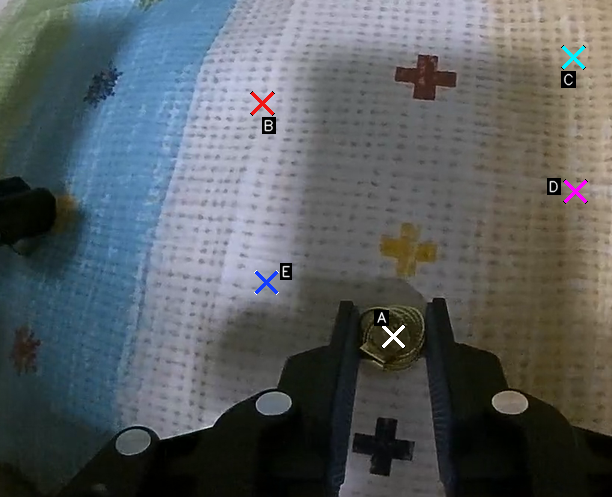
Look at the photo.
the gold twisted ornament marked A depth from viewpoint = 121 millimetres
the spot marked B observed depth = 155 millimetres
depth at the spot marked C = 128 millimetres
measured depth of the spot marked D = 118 millimetres
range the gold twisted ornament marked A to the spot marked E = 41 millimetres
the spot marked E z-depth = 137 millimetres
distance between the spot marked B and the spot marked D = 108 millimetres
